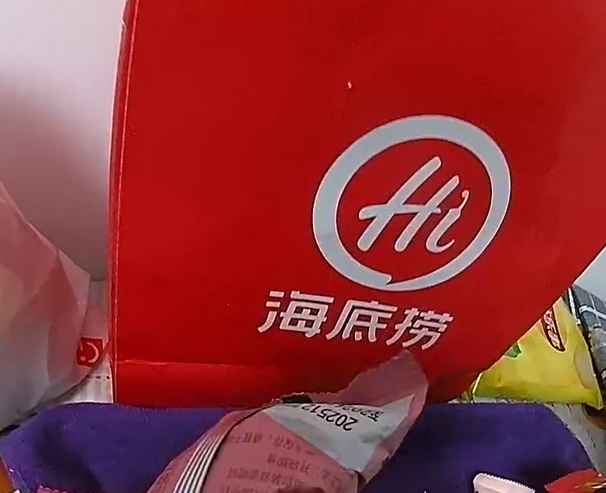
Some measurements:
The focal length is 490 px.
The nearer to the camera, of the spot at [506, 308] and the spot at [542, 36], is the spot at [542, 36].
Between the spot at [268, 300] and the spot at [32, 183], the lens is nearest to the spot at [268, 300].
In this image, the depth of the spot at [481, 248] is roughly 20.7cm.
